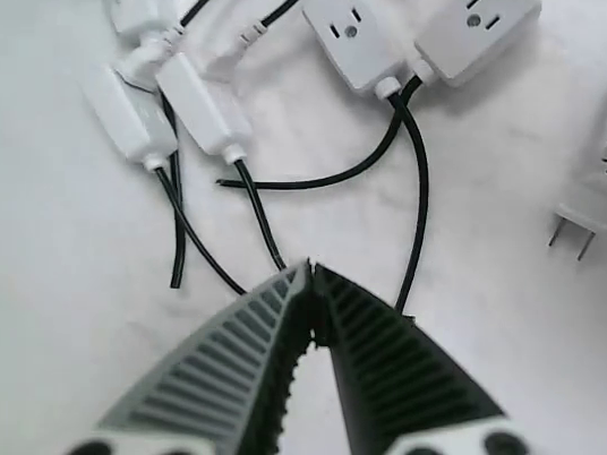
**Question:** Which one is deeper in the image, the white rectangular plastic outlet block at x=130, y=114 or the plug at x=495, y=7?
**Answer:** The white rectangular plastic outlet block

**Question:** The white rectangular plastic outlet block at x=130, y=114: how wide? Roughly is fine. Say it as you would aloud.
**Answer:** Three centimetres

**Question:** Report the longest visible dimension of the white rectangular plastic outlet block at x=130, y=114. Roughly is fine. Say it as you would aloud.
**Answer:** Six centimetres

